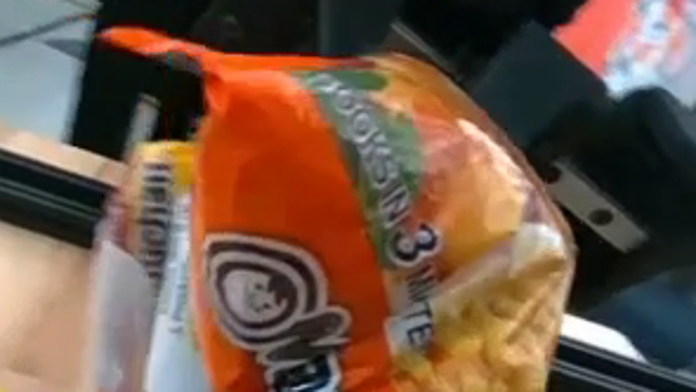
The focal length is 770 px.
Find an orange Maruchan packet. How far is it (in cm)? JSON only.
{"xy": [385, 239], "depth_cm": 8.8}
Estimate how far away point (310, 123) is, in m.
0.085
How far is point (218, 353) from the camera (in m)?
0.094
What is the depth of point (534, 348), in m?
0.096
